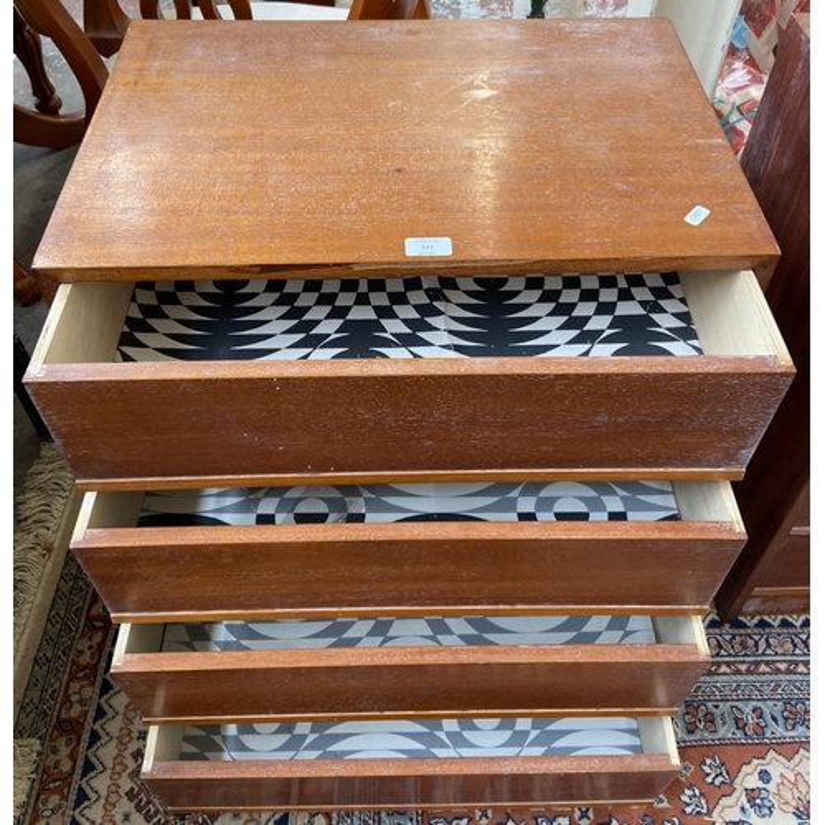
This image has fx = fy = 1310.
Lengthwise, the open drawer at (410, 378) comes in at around 0.75 m.
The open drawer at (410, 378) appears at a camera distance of 1.21 m.
